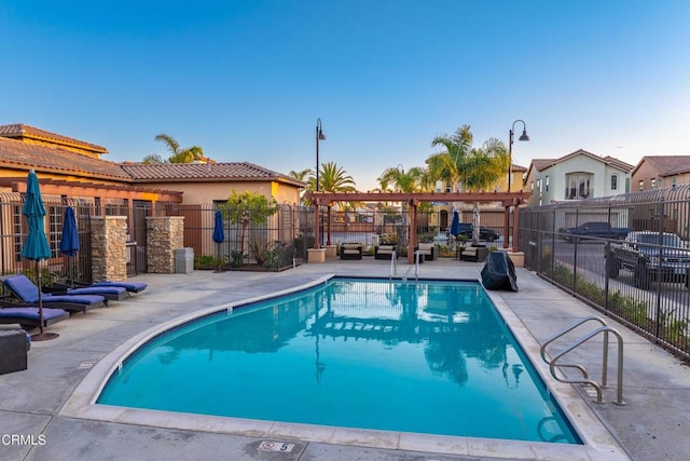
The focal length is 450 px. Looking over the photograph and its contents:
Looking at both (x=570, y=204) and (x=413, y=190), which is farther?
(x=413, y=190)

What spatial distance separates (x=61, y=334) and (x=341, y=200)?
1356 centimetres

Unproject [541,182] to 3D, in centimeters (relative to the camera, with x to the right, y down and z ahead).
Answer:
(1835, -442, 4169)

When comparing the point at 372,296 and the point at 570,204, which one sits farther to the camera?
the point at 372,296

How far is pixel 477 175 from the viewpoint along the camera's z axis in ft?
78.6

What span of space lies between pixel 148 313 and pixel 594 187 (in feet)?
126

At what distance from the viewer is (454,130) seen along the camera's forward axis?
2481 centimetres

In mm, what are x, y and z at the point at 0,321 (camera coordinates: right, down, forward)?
(-5987, 1574, 7770)

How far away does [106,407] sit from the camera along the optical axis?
5.05m

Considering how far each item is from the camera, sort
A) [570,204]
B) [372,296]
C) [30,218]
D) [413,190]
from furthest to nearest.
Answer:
[413,190] > [372,296] > [570,204] > [30,218]

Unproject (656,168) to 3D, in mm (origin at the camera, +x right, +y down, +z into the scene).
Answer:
(28007, -5533, 40250)

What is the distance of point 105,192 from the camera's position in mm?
15773

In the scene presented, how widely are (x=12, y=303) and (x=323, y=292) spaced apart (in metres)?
7.91

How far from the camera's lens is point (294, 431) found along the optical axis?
14.9 ft

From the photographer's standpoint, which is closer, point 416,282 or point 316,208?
point 416,282

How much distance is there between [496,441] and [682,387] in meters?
3.02

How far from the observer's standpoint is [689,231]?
6.57m

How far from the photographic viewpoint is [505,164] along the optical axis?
24422 mm

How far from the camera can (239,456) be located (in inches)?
159

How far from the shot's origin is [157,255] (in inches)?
636

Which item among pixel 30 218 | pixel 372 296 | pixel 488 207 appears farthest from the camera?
pixel 488 207

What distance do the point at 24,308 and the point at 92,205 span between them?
19.6 feet

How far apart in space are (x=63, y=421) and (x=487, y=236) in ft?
113
